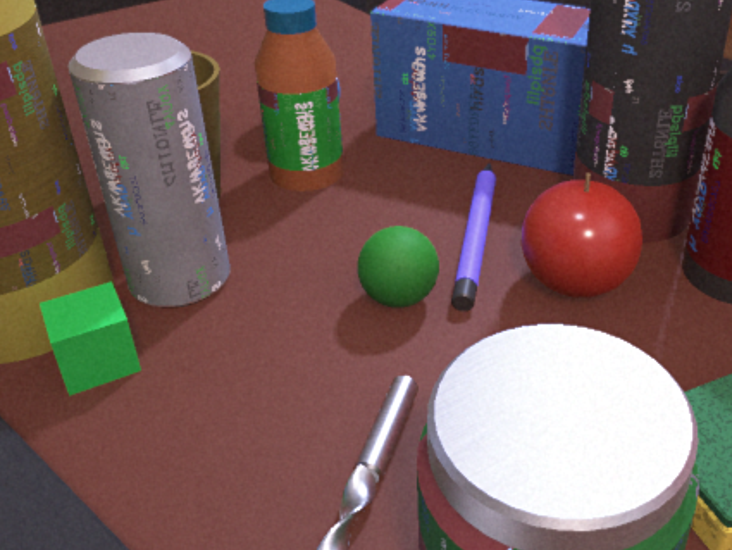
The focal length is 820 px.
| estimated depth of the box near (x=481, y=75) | 528 millimetres |
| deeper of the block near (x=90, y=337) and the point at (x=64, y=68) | The point at (x=64, y=68) |
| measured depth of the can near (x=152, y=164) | 398 millimetres |
